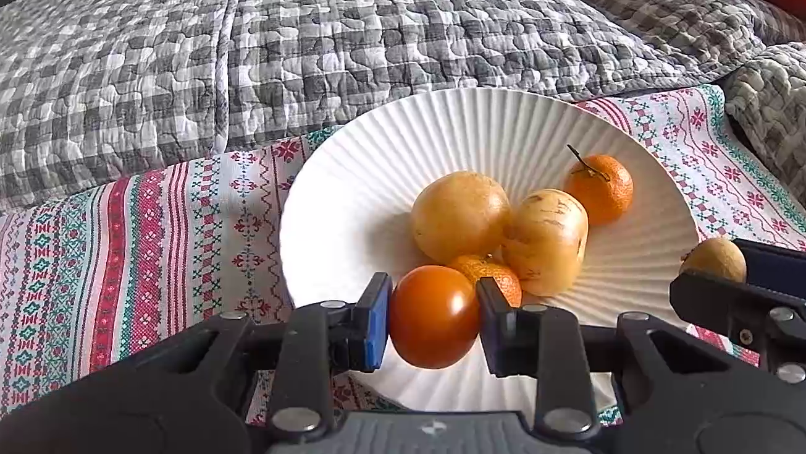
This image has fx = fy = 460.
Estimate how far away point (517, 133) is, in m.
0.29
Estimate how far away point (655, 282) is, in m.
0.20
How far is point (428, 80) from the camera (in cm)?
32.7
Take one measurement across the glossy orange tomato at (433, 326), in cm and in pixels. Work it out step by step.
Actual size ≈ 3.2 cm
Edge pixels: (433, 265), (433, 368)
Size in pixels = 368 - 265 = 103 px
